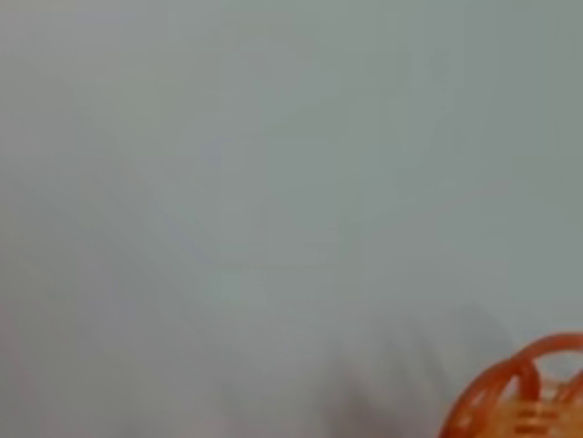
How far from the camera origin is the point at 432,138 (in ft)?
1.157

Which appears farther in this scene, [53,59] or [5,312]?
[53,59]

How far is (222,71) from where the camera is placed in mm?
318

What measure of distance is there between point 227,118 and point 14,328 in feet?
0.268

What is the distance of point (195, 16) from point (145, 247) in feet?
0.230

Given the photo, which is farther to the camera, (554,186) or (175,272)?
(554,186)

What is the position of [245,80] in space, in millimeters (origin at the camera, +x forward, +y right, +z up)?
(321, -11, 33)

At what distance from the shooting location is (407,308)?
12.32 inches

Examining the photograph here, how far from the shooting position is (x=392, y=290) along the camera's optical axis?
31.3 centimetres

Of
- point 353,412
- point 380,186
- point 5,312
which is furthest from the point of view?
point 380,186

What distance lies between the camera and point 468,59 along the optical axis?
382 millimetres

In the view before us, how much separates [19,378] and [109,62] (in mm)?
81

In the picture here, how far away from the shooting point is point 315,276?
301 millimetres

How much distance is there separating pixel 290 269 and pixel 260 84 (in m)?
0.051

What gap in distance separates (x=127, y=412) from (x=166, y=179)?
5.6 cm

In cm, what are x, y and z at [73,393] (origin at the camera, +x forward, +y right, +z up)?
(25.0, -3.9, -3.1)

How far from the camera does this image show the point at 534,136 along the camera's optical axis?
1.251ft

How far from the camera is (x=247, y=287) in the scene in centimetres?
28.8

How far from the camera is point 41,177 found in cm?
27.1

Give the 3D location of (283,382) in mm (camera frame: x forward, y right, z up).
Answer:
(280, -2, -33)

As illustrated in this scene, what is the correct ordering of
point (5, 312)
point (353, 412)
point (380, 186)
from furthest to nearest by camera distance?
point (380, 186), point (353, 412), point (5, 312)

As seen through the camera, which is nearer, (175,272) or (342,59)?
(175,272)
